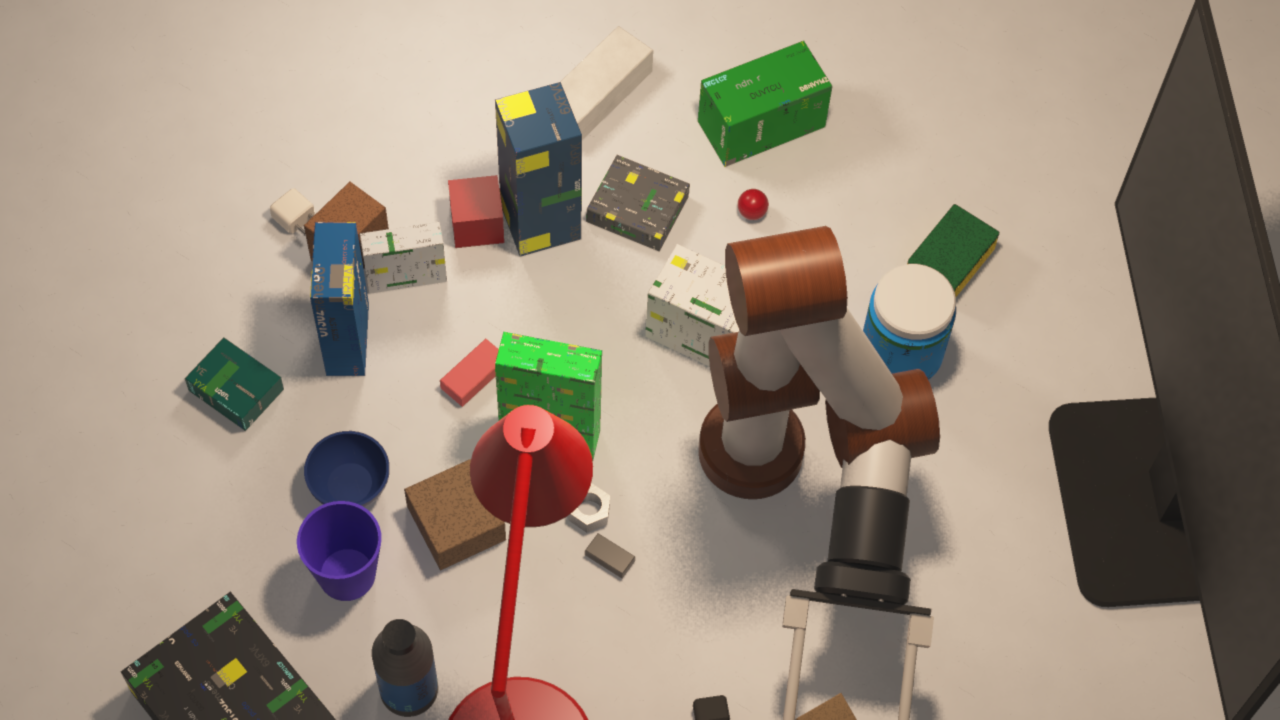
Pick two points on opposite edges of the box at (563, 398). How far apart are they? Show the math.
Physical span ≈ 10.0 cm
Edge pixels: (496, 386), (600, 405)
Span in the image = √((600 − 496)² + (405 − 386)²) = 106 px
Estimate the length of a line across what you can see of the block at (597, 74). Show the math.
Physical span ≈ 6.1 cm
Edge pixels: (583, 59), (622, 100)
Span in the image = √((622 − 583)² + (100 − 59)²) = 57 px
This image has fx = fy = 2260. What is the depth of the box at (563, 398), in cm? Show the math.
Distance from the camera = focal length × physical span ÷ span in the image = 2260 × 10.0 ÷ 106 = 213.2 cm
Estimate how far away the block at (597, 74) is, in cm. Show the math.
Distance from the camera = focal length × physical span ÷ span in the image = 2260 × 6.1 ÷ 57 = 241.9 cm
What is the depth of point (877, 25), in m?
2.51
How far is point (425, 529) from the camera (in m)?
2.17
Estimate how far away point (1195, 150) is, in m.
2.01
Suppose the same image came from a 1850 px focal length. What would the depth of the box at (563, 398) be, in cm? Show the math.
Distance from the camera = focal length × physical span ÷ span in the image = 1850 × 10.0 ÷ 106 = 174.5 cm
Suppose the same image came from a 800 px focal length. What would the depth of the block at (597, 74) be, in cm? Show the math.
Distance from the camera = focal length × physical span ÷ span in the image = 800 × 6.1 ÷ 57 = 85.6 cm
